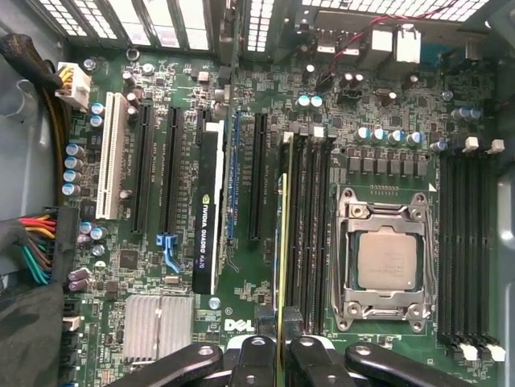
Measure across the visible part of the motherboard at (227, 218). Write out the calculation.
True span ≈ 28.1 cm
Edge pixels: (81, 218), (467, 218)
Apparent span = 467 − 81 = 386 px
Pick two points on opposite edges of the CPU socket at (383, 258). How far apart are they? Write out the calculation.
True span ≈ 8.3 cm
Edge pixels: (382, 319), (384, 203)
Apparent span = √((384 − 382)² + (319 − 203)²) = 116 px
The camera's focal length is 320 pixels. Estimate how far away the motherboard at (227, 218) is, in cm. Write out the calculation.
Distance from the camera = focal length × true span ÷ apparent span = 320 × 28.1 ÷ 386 = 23.3 cm
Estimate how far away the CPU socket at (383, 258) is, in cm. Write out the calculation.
Distance from the camera = focal length × true span ÷ apparent span = 320 × 8.3 ÷ 116 = 22.9 cm
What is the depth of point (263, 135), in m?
0.227
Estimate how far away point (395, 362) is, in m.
0.101
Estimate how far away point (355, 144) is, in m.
0.239
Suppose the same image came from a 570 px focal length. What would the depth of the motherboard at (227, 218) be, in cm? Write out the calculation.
Distance from the camera = focal length × true span ÷ apparent span = 570 × 28.1 ÷ 386 = 41.5 cm
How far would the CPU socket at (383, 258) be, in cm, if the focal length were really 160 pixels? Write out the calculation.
Distance from the camera = focal length × true span ÷ apparent span = 160 × 8.3 ÷ 116 = 11.4 cm
